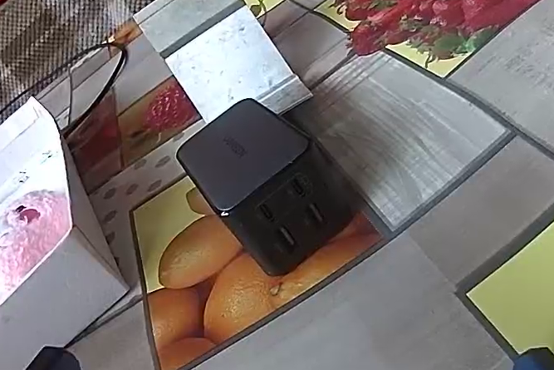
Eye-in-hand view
Does the black charger cube at (267, 180) have a width smaller than 2.4 cm?
Options: Yes | No
No
To sit in the horizontal centre of the image, should the box at (74, 285) move right or left?
Options: left | right
right
Toward which side of the frame must the box at (74, 285) be moved to get to the black charger cube at (267, 180)? Say left or right.
Options: left | right
right
